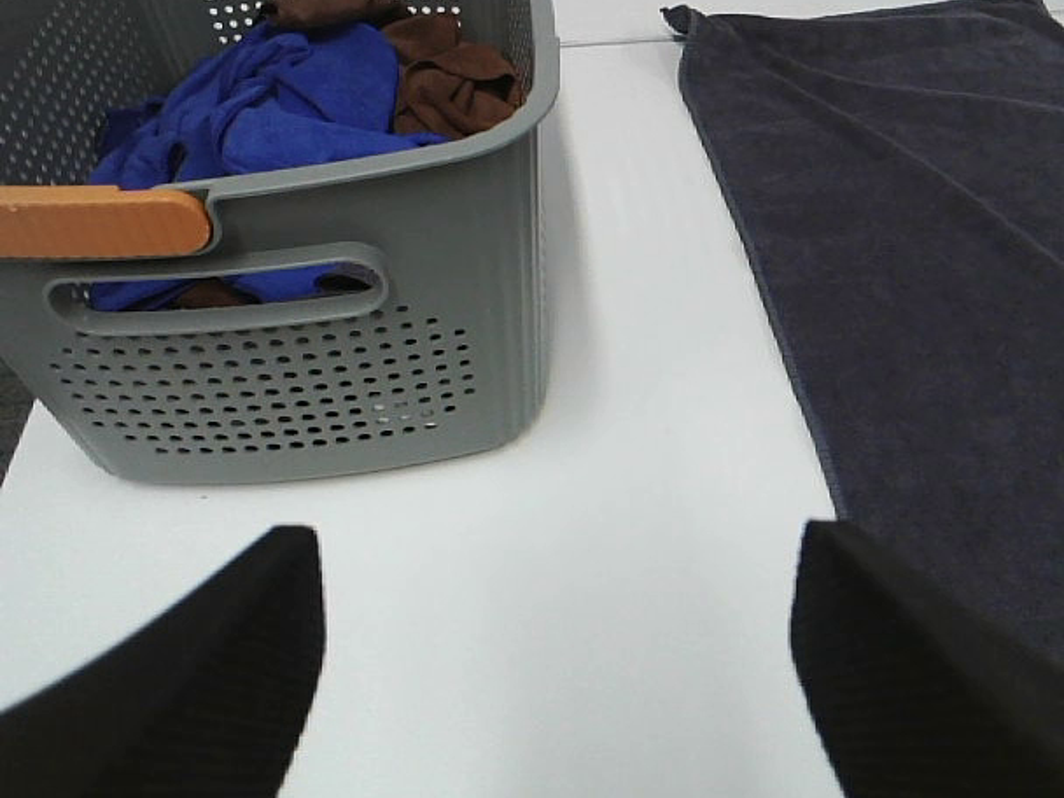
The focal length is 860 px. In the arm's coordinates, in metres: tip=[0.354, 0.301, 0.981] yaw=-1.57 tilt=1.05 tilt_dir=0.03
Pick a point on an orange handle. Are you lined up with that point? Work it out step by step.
Orange handle: at (98, 219)
Where the gripper would land if lowered vertically: below the image
Error right in the image ≈ -0.139 m
Error up in the image ≈ 0.146 m
Image right, in the arm's axes = (cos(yaw), sin(yaw)) = (cos(-1.57), sin(-1.57)) = (0.001, -1.000)
Image up, in the arm's axes = (-sin(yaw), cos(yaw)) = (1.000, 0.001)
Move = error right · image right + error up · image up = -0.139 · (0.001, -1.000) + 0.146 · (1.000, 0.001) = (0.146, 0.139) m
Goal = tip + move = (0.354, 0.301) + (0.146, 0.139) = (0.500, 0.440) m
Distance to move = √(0.146² + 0.139²) = 0.202 m
Lined up (within 0.02 m)? 0.202 ≥ 0.02, so no
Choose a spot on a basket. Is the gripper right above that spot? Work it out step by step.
Basket: at (350, 380)
Where the gripper would land if lowered vertically: below the image
Error right in the image ≈ -0.089 m
Error up in the image ≈ 0.166 m
Image right, in the arm's axes = (cos(yaw), sin(yaw)) = (cos(-1.57), sin(-1.57)) = (0.001, -1.000)
Image up, in the arm's axes = (-sin(yaw), cos(yaw)) = (1.000, 0.001)
Move = error right · image right + error up · image up = -0.089 · (0.001, -1.000) + 0.166 · (1.000, 0.001) = (0.166, 0.089) m
Goal = tip + move = (0.354, 0.301) + (0.166, 0.089) = (0.520, 0.390) m
Distance to move = √(0.166² + 0.089²) = 0.188 m
Lined up (within 0.02 m)? 0.188 ≥ 0.02, so no
